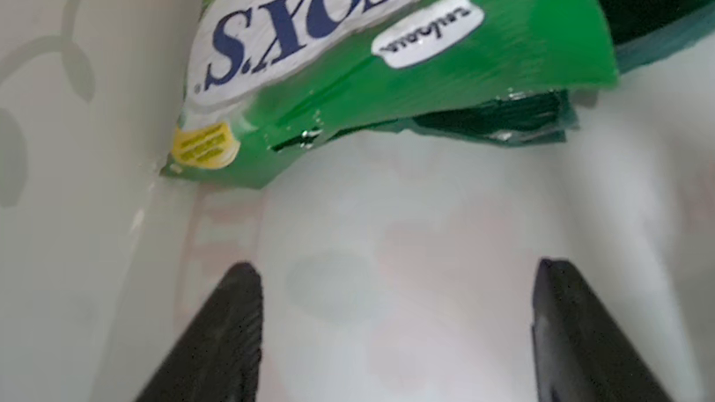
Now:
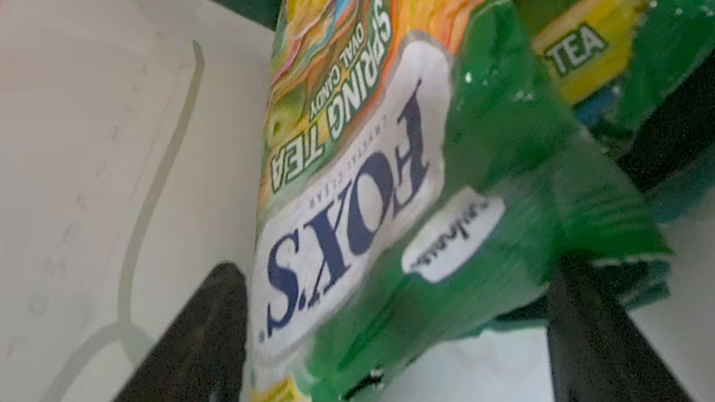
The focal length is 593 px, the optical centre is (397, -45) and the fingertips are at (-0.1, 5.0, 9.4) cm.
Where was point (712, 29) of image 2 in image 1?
out of view
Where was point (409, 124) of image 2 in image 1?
out of view
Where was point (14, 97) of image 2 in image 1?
out of view
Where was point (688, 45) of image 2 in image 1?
out of view
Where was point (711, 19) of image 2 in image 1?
out of view
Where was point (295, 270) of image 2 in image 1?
[243, 41]
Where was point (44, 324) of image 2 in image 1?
out of view
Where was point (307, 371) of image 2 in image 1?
[245, 120]
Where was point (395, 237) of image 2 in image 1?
[366, 26]
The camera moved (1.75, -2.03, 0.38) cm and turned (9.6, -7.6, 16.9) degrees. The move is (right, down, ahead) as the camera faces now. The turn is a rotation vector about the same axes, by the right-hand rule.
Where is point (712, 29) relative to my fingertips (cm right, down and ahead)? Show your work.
In image 1: out of view, so can't triangulate
Depth ≈ 12.7 cm
Right of the camera = (x - centre x) * depth / focal length = (712 - 397) * 12.7 / 593 = 6.7 cm
Down from the camera = (y - centre y) * depth / focal length = (29 - (-45)) * 12.7 / 593 = 1.6 cm
Offset = (right, down, depth) - fingertips = (6.7, 1.6, 12.7) - (-0.1, 5.0, 9.4) = (6.8, -3.4, 3.3) cm
Between the fingers? no
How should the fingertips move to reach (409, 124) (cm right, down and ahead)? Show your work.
In image 1: out of view, so can't triangulate
Depth ≈ 12.8 cm
Right of the camera ≈ 0.3 cm
Down from the camera ≈ 3.4 cm
Offset = (right, down, depth) - fingertips = (0.3, 3.4, 12.8) - (-0.1, 5.0, 9.4) = (0.4, -1.6, 3.4) cm
Between the fingers? no
